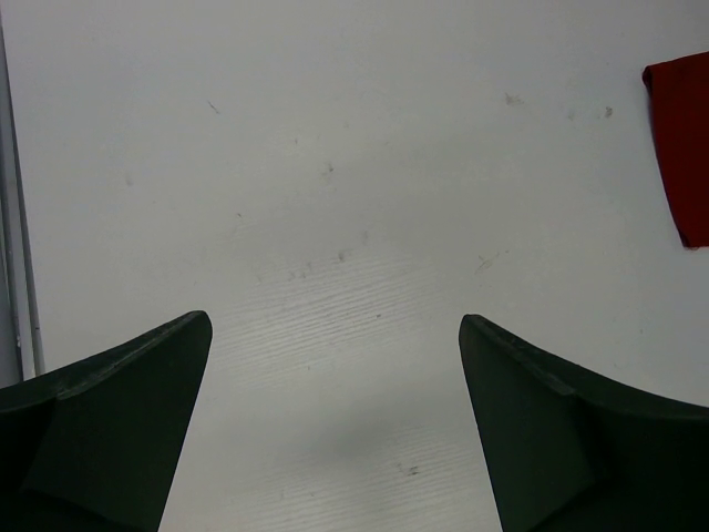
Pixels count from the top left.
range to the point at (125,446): 0.095 m
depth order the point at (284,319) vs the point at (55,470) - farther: the point at (284,319)
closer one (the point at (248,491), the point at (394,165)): the point at (248,491)
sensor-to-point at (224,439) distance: 0.362 m
